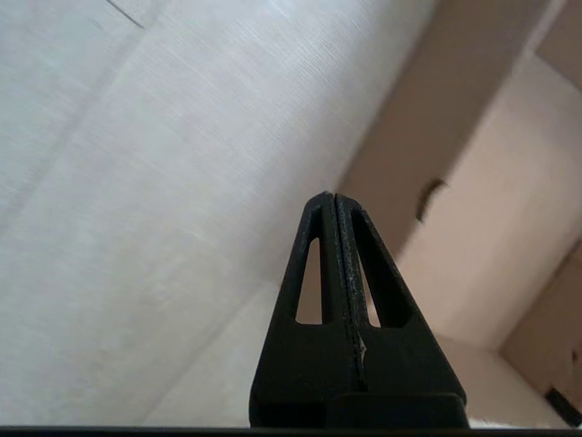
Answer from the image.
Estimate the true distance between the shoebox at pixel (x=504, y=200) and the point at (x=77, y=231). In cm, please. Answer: 37.9 centimetres.
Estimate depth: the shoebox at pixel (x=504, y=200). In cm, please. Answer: 37.4 centimetres.
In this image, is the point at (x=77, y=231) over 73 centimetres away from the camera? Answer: Nope.
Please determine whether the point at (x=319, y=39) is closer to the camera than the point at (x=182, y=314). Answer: Yep.
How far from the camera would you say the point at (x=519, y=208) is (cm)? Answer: 38.0 centimetres.
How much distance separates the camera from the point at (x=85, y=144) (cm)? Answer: 28.4 centimetres.
